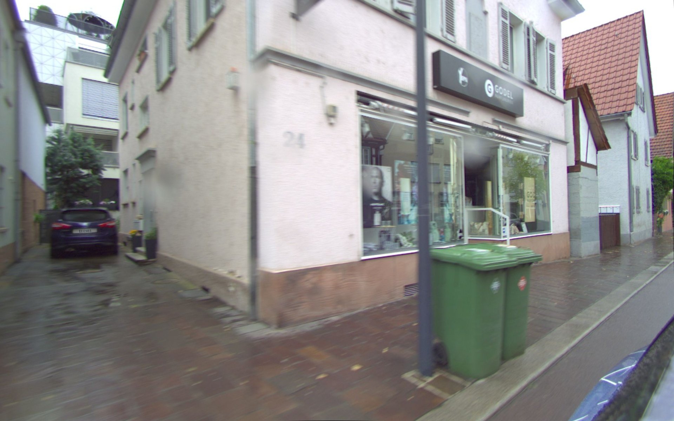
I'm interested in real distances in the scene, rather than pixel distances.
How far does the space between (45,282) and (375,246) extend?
263 inches

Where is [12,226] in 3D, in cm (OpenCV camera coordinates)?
(-830, 49, 902)

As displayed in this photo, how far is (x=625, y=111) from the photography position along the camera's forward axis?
1513cm

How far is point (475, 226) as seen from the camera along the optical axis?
8.60 meters

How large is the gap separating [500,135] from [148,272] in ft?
28.6

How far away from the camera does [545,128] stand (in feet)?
32.0

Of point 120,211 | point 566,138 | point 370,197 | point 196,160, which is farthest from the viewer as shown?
point 120,211

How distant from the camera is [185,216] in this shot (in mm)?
7419

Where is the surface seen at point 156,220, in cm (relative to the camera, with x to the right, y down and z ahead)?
(-483, 37, 959)

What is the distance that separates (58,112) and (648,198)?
3499 cm

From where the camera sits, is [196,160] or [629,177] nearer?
[196,160]

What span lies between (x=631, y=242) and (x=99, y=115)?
1153 inches

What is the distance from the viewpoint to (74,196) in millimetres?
19922

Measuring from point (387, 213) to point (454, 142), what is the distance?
2228 millimetres

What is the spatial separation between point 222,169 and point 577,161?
10.9 meters

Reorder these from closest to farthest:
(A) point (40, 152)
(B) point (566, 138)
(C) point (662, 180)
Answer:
(B) point (566, 138)
(A) point (40, 152)
(C) point (662, 180)

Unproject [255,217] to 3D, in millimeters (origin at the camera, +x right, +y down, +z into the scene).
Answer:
(-1025, 140, 4629)

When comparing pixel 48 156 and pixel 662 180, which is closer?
pixel 48 156

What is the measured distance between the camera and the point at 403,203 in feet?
22.3

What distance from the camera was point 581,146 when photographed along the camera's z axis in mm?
10855

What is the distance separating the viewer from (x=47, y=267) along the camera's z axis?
868cm

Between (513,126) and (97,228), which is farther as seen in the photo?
(97,228)

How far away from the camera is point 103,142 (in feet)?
80.1
